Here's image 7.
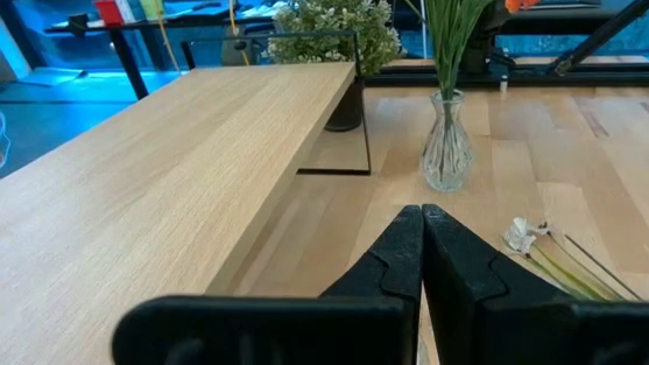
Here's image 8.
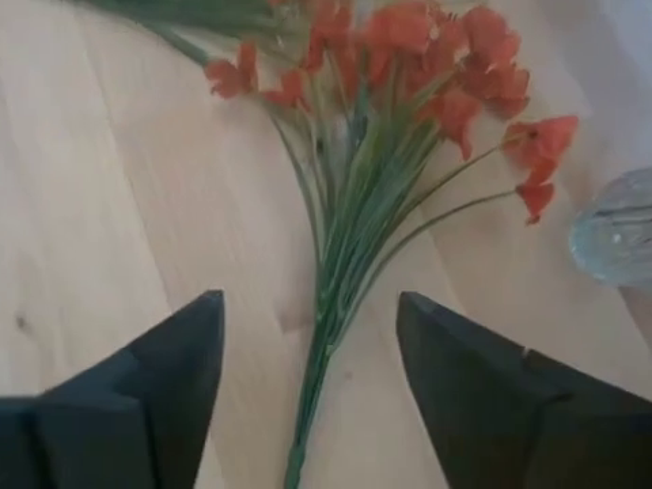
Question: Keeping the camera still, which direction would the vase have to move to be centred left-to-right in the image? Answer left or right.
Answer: left

